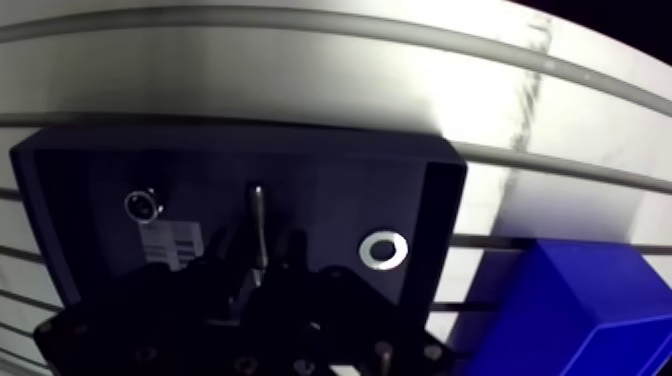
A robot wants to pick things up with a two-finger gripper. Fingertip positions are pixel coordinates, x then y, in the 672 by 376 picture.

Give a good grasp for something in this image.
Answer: [[120, 170], [179, 224]]

